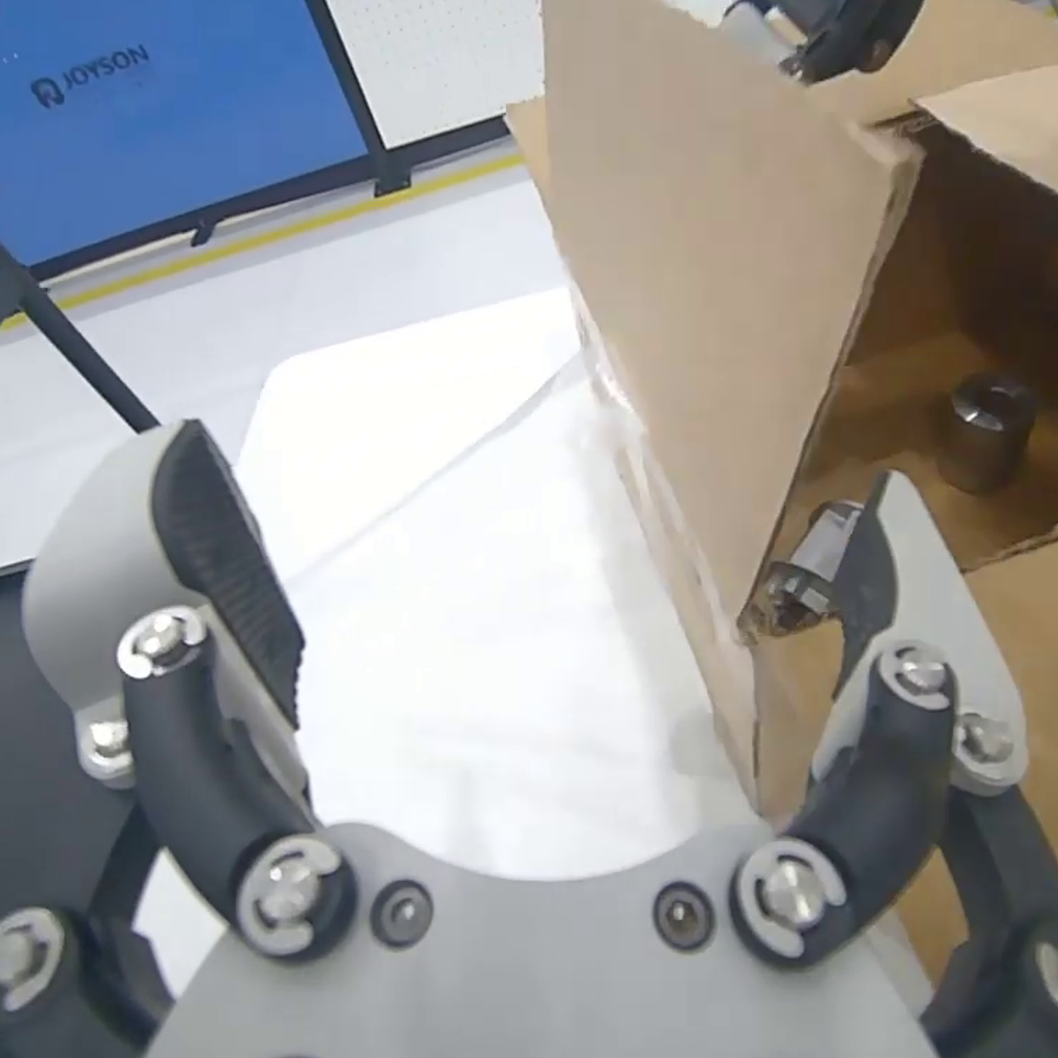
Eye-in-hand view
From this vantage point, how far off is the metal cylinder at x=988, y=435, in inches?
Close to 12.6 in.
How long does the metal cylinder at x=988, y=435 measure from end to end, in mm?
Looks like 63 mm.
